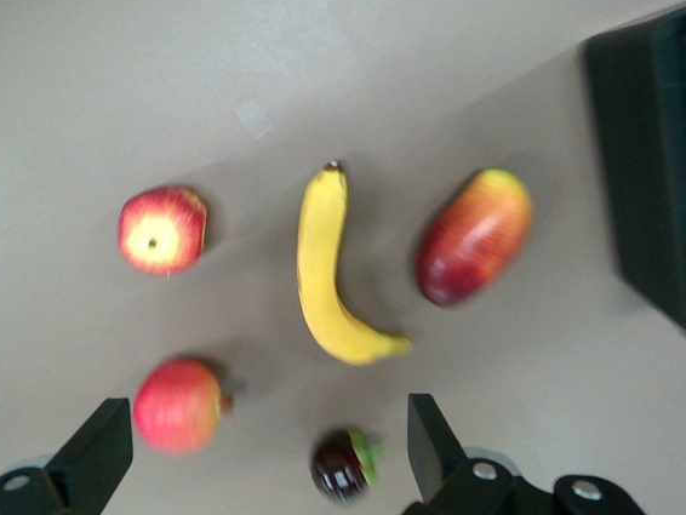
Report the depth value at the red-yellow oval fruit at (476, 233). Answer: That's 359 mm.
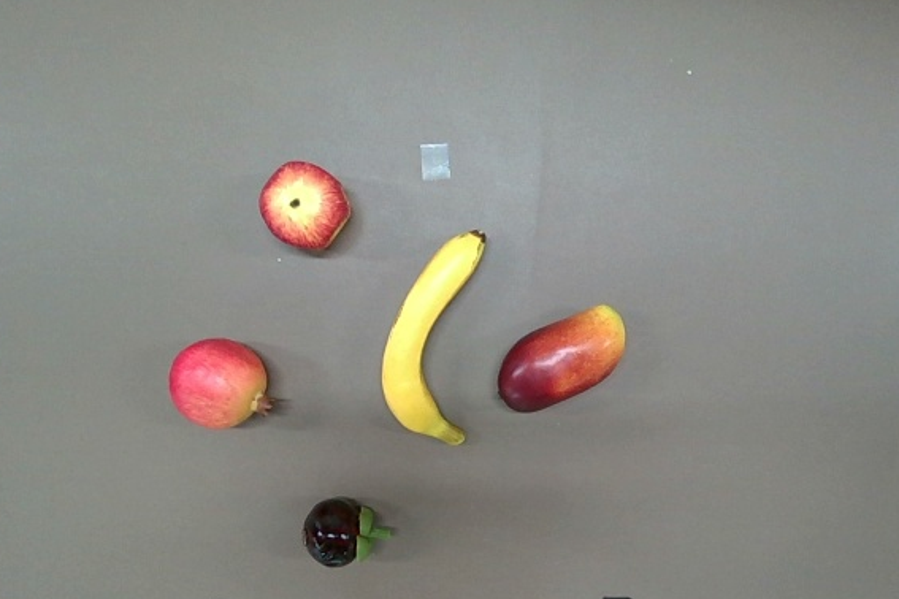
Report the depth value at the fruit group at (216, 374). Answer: That's 498 mm.
